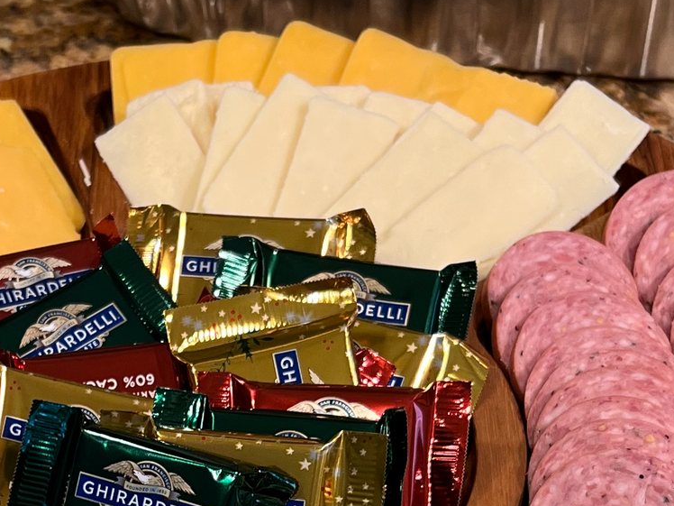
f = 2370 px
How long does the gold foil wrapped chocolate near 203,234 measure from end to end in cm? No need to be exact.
roughly 7 cm
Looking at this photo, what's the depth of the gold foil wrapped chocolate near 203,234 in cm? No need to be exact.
roughly 65 cm
